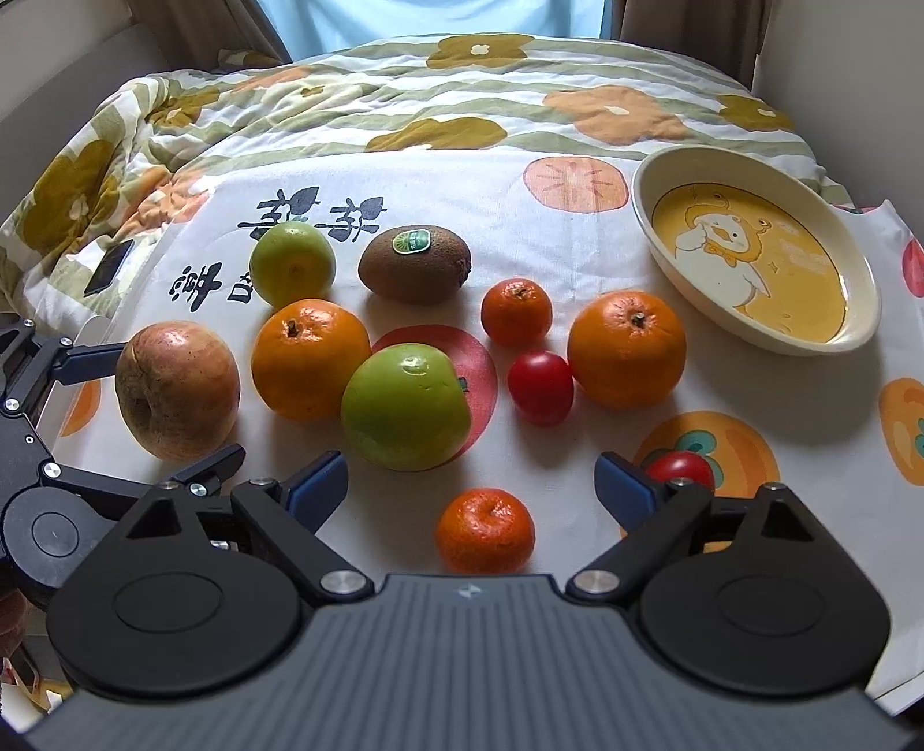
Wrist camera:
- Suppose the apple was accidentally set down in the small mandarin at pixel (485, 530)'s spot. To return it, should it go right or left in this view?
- Left.
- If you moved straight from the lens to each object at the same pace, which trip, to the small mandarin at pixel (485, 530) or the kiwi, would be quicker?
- The small mandarin.
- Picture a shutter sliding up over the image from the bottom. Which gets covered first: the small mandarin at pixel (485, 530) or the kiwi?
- The small mandarin.
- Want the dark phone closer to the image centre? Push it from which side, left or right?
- Left.
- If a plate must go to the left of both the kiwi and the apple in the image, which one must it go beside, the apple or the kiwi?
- The apple.
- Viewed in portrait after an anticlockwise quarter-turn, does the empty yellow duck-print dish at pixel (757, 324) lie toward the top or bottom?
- Top.
